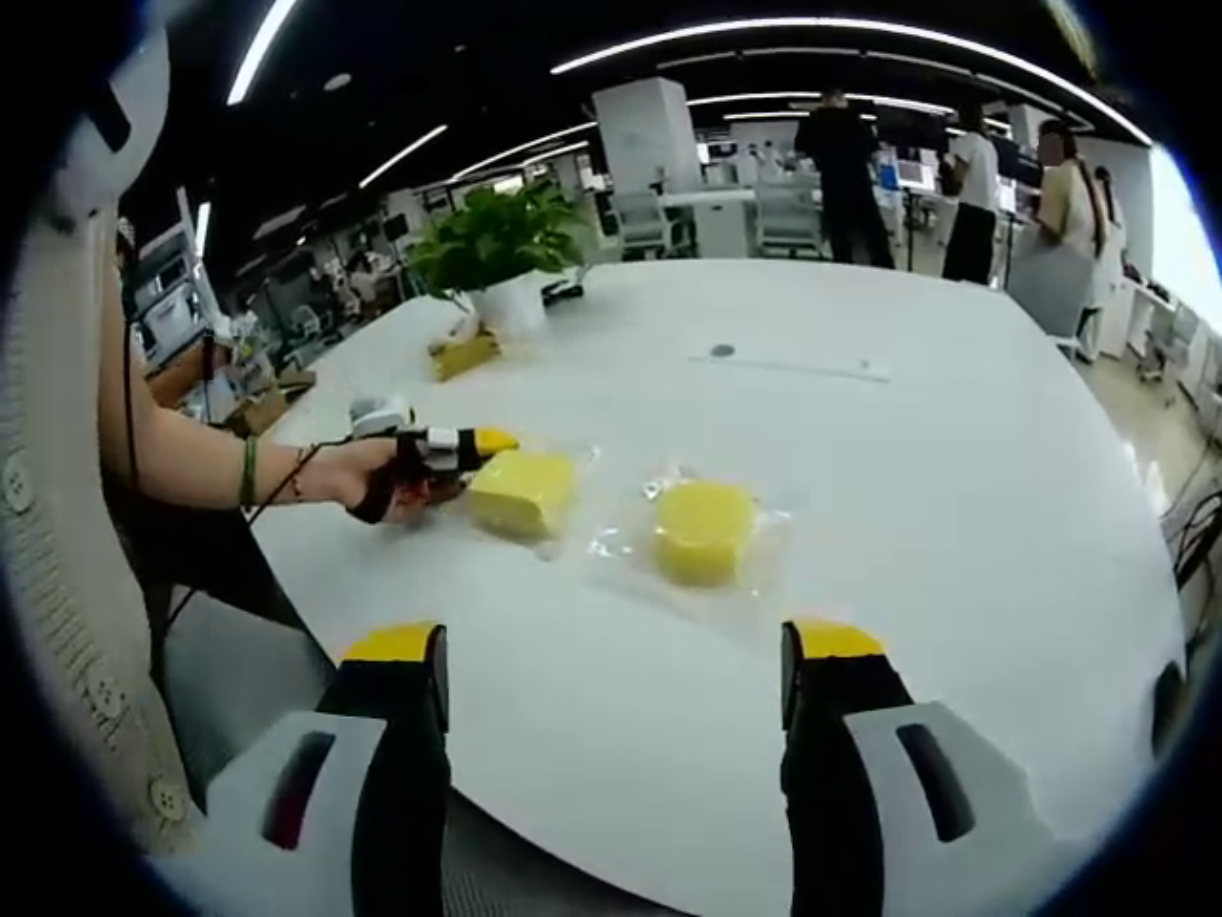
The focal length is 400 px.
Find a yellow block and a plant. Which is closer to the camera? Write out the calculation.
Yellow block: at (701, 535), depth: about 28.8 cm
Plant: at (503, 237), depth: about 66.0 cm
Depths: 28.8 < 66.0
Answer: yellow block
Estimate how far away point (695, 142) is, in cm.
440.6
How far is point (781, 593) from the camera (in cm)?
27.0
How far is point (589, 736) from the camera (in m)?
0.22
